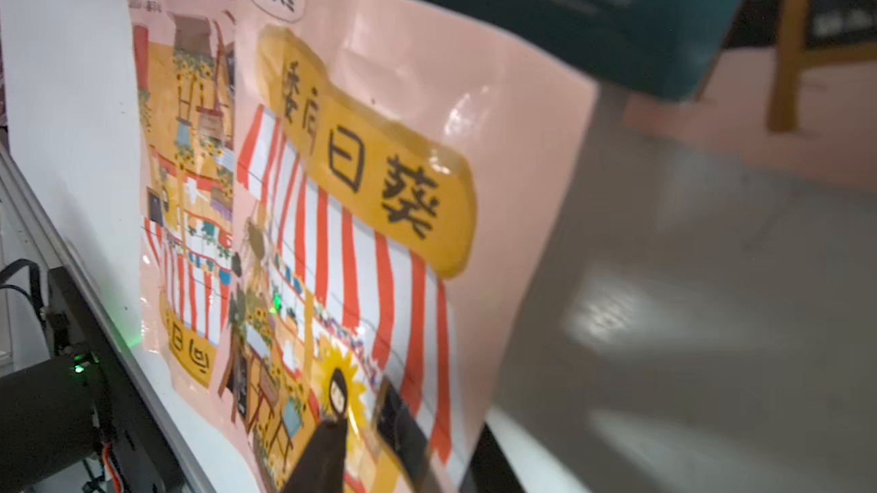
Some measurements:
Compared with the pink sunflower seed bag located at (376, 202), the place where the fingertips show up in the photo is lower.
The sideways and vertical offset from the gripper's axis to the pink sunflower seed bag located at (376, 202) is 5 millimeters to the left and 43 millimeters up.
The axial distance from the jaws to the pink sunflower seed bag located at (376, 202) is 18 millimeters.
